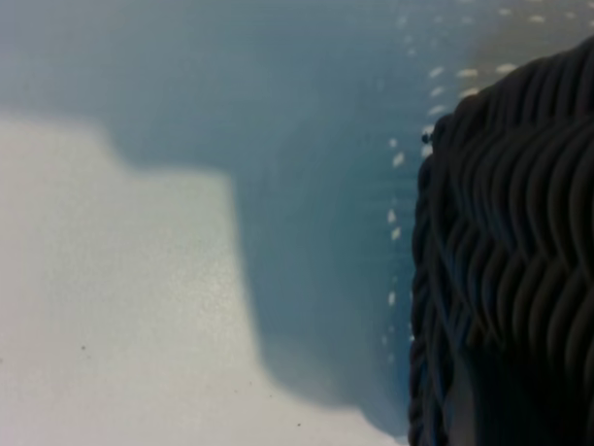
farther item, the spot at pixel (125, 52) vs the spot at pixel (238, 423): The spot at pixel (238, 423)
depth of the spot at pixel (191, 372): 171 mm
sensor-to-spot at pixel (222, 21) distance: 141 mm
